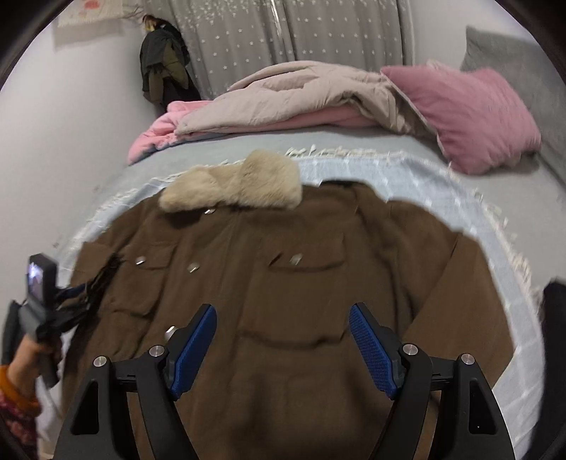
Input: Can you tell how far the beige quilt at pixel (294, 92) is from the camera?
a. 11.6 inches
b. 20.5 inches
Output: b
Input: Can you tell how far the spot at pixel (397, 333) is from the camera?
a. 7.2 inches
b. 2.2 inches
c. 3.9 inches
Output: a
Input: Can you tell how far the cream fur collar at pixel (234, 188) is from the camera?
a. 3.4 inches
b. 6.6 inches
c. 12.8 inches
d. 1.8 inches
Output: c
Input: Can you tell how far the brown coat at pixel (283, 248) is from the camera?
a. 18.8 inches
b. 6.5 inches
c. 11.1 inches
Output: c
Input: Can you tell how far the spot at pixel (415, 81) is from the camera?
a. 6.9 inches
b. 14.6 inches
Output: b
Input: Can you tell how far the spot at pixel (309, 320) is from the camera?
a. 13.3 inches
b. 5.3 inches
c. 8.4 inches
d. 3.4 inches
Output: c
